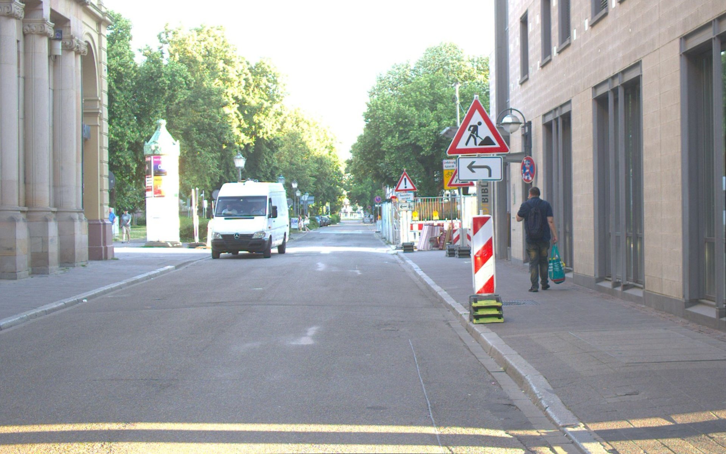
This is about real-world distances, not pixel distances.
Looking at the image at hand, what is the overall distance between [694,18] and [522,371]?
19.1 feet

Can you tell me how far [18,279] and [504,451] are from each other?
809 inches

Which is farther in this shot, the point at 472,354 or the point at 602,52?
the point at 602,52

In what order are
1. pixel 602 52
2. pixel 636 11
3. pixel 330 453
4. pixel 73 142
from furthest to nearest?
1. pixel 73 142
2. pixel 602 52
3. pixel 636 11
4. pixel 330 453

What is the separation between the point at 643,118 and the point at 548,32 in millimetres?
9427

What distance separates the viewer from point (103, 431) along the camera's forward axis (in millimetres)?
8964

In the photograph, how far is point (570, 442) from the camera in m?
8.79

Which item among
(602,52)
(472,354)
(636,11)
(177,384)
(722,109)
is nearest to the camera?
(177,384)

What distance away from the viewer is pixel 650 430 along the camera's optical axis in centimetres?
903

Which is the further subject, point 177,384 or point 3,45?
point 3,45

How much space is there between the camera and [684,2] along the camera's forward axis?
53.1ft

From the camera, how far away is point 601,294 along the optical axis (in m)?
21.1

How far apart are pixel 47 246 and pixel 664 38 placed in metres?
17.4

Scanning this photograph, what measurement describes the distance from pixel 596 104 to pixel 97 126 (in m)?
18.3

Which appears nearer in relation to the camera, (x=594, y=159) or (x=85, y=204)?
(x=594, y=159)

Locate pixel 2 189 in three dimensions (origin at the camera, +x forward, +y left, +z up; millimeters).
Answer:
(27514, 7614, 695)

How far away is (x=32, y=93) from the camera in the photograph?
3017cm

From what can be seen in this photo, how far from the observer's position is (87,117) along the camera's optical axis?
3350 cm

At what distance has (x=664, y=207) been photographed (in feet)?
57.0

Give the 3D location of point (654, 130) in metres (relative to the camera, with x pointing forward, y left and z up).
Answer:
(17.95, -4.07, 1.26)

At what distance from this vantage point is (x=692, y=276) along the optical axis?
1585 cm

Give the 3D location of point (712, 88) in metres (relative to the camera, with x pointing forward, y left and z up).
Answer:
(15.70, -4.26, 1.61)

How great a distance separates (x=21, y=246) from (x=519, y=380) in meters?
17.6
